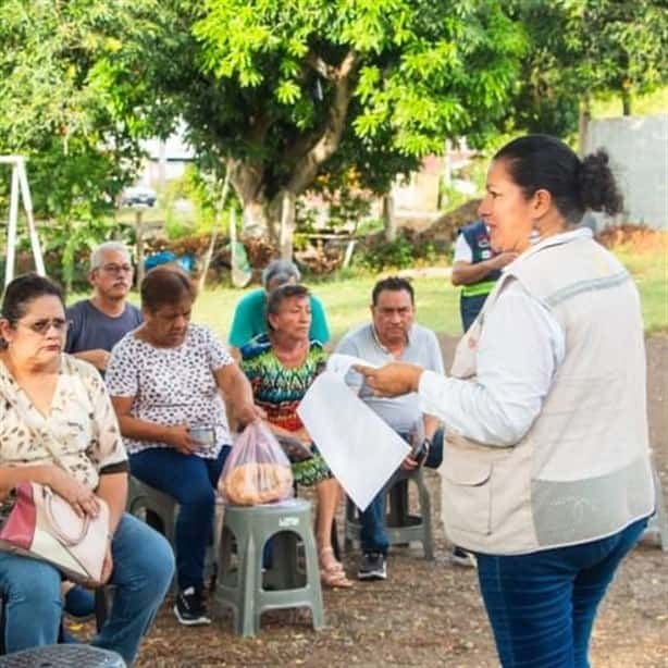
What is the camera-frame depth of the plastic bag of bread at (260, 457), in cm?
550.8
